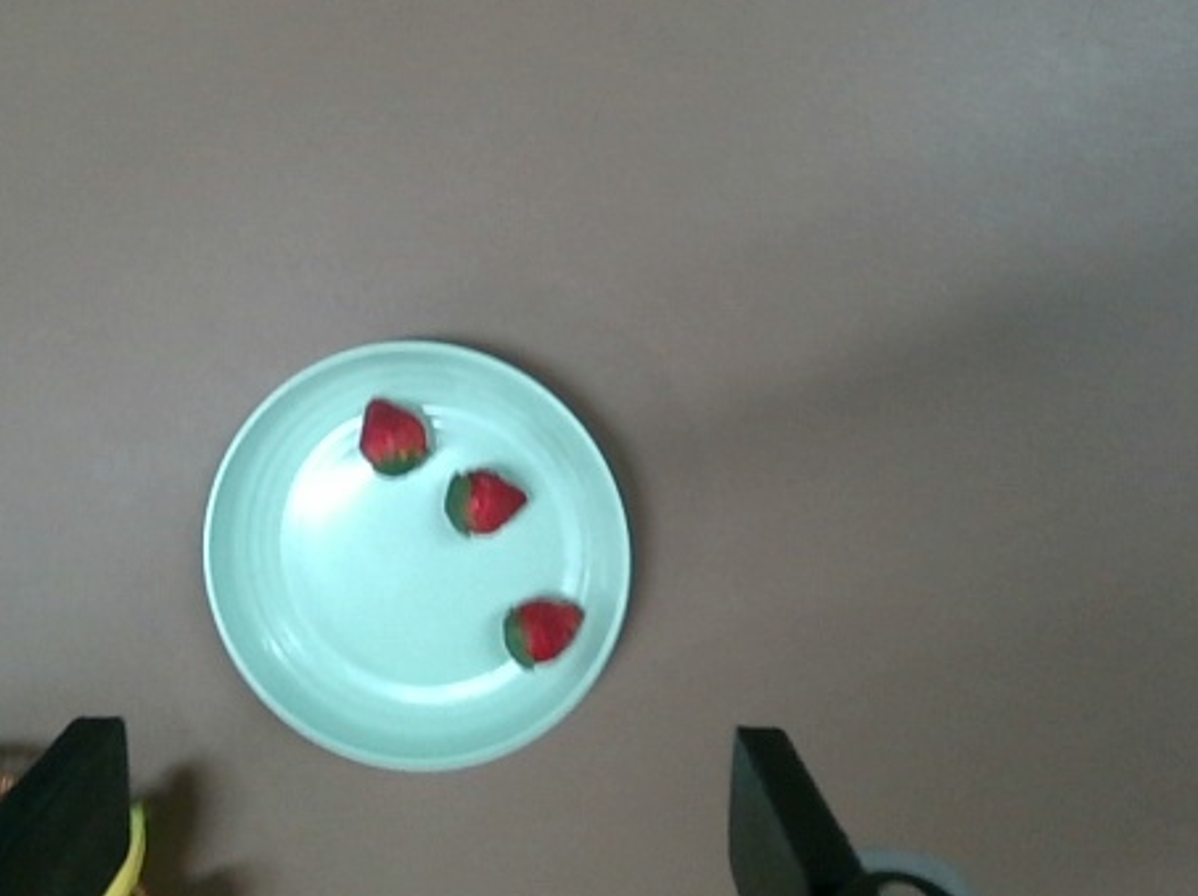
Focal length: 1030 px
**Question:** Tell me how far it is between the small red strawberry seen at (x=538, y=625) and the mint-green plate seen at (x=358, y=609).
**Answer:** approximately 3.5 in

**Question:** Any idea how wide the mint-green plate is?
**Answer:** approximately 7.9 in

